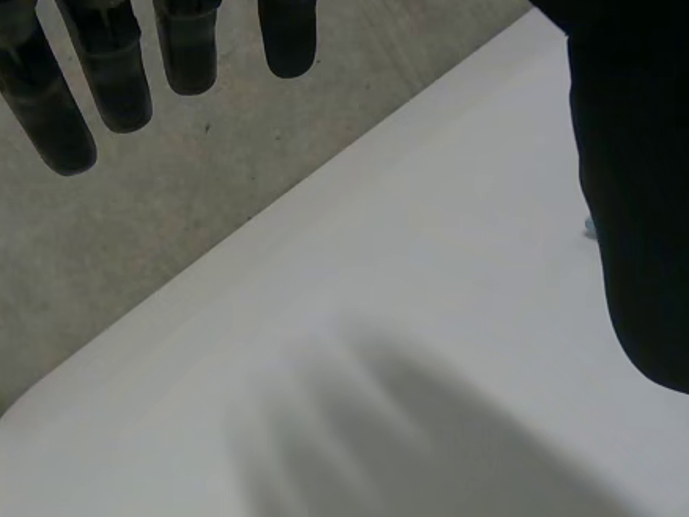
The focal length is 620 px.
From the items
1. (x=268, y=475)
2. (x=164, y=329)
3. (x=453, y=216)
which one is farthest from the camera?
(x=164, y=329)

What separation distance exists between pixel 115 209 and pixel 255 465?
0.408 m

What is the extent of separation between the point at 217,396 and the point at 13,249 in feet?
1.162

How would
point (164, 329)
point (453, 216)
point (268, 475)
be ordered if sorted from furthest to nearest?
1. point (164, 329)
2. point (453, 216)
3. point (268, 475)

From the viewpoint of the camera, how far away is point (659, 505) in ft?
0.535

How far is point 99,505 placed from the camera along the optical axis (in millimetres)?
326

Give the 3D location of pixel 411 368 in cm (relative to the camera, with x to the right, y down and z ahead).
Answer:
(3.0, 5.0, 27.7)

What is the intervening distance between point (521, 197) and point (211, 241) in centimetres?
37.5

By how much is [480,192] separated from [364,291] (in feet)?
0.322

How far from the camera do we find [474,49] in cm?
68.8

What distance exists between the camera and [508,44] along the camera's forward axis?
631mm

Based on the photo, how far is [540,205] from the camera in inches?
13.22

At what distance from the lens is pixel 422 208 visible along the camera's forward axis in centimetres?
41.8

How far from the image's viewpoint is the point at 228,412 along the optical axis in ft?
1.082

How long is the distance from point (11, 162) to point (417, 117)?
0.386 meters

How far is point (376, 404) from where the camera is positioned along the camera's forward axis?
0.269m

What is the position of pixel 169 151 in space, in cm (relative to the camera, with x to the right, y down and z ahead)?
(-17.4, -10.6, 61.3)

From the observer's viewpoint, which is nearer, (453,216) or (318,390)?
(318,390)

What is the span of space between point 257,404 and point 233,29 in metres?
0.419

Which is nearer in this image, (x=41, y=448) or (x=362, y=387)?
(x=362, y=387)

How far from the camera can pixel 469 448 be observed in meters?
0.217

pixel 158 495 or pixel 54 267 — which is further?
pixel 54 267

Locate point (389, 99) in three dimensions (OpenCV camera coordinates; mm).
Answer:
(46, -167, 672)
